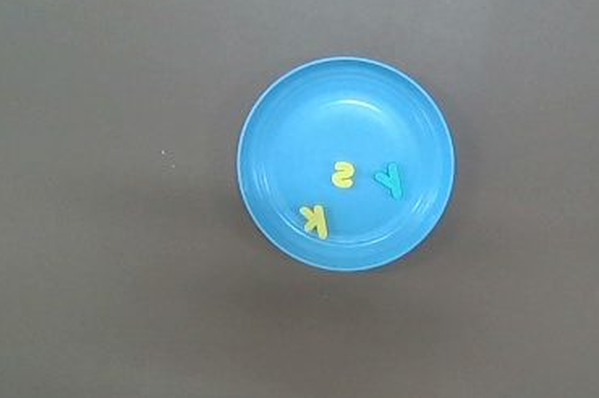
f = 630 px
How broad is the blue plate at (347, 146)?
(A) 15.1 in
(B) 7.7 in

B

